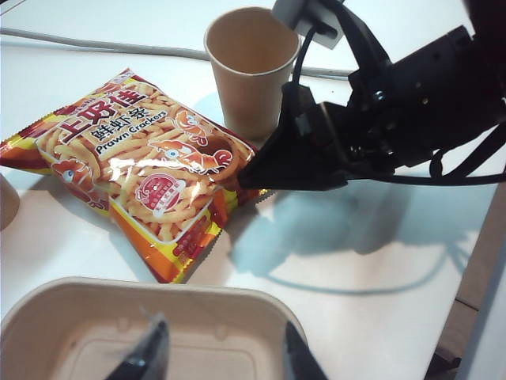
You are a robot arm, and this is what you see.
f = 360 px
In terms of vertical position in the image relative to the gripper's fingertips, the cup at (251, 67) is further up.
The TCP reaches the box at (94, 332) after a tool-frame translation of 4.3 inches to the left, 5.3 inches down and 4.4 inches forward.
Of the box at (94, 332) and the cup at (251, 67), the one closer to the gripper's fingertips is the box.
